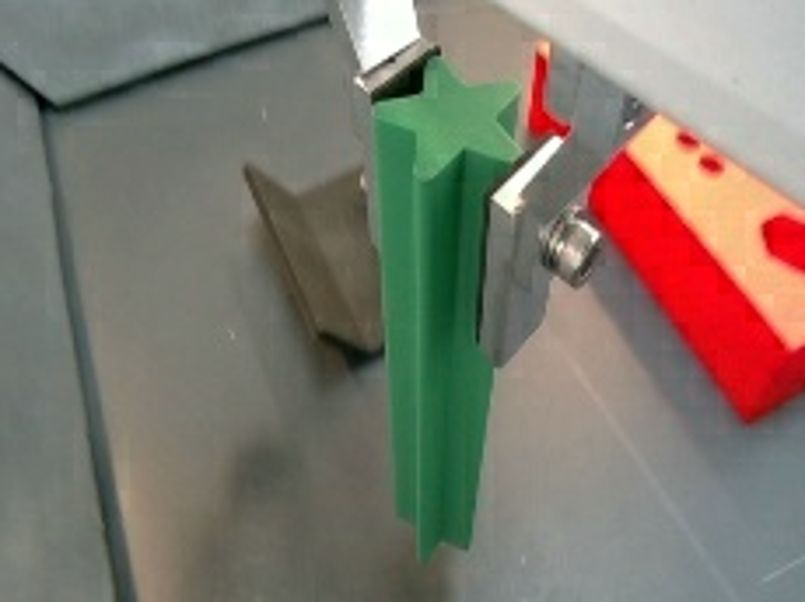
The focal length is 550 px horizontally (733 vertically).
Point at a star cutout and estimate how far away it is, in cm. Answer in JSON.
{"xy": [453, 117], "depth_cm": 12.5}
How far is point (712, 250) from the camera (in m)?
0.285
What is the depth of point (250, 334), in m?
0.327
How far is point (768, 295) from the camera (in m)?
0.270
